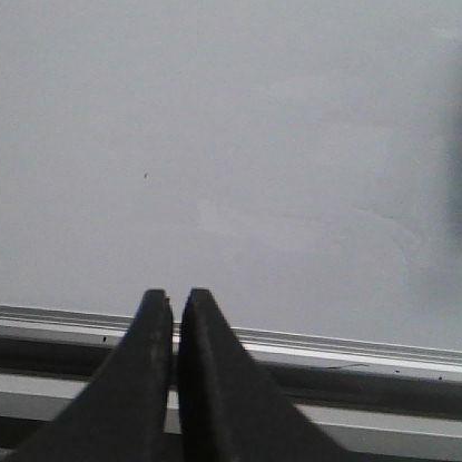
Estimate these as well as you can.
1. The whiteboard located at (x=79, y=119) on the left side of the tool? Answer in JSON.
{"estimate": true}
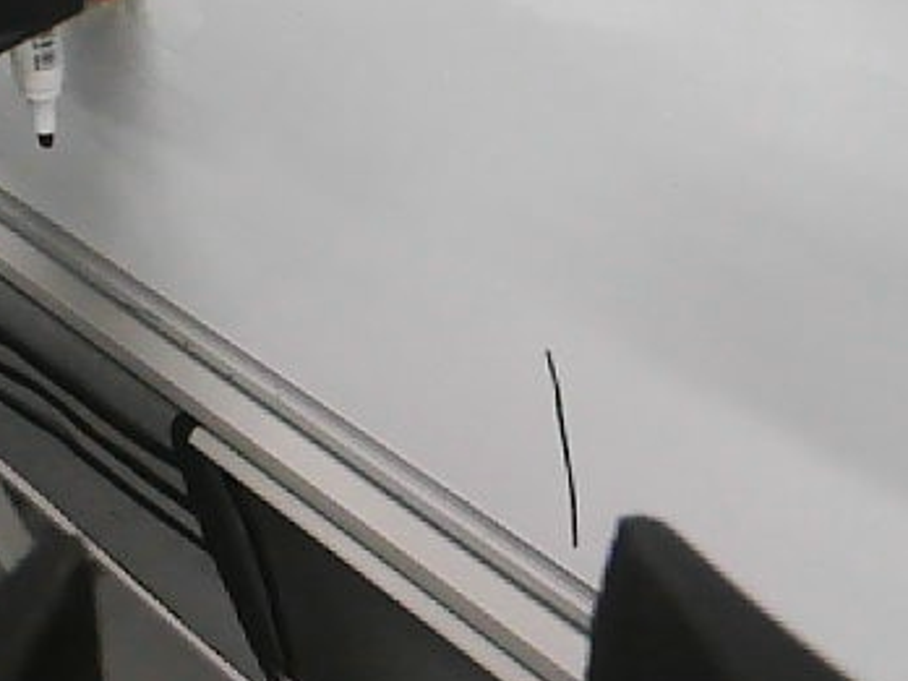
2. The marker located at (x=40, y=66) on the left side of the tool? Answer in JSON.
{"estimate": true}
